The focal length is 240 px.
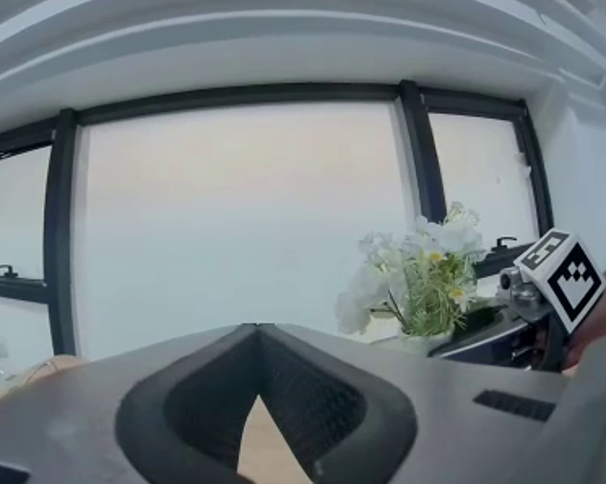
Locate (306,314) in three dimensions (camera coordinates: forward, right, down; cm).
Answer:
(98.9, 1.7, 28.9)

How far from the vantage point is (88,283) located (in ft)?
2.670

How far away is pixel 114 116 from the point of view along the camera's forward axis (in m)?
0.804

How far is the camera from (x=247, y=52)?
0.694 metres

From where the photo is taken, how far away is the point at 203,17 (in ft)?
1.980

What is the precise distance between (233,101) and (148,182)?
0.508 m

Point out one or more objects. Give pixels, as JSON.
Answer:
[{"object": "flowers", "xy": [426, 272]}]

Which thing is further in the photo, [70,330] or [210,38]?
[70,330]

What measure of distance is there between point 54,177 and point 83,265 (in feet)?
1.407

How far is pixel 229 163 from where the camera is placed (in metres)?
0.927

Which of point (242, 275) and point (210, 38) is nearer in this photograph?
point (210, 38)

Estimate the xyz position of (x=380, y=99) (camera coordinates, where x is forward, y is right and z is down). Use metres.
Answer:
(1.047, 0.392, -0.652)

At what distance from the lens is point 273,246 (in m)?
0.962

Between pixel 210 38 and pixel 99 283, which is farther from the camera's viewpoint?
pixel 99 283

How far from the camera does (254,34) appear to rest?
2.052ft

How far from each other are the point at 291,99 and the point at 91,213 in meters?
1.026

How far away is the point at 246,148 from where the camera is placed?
0.938 m

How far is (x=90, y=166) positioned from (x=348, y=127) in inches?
46.89
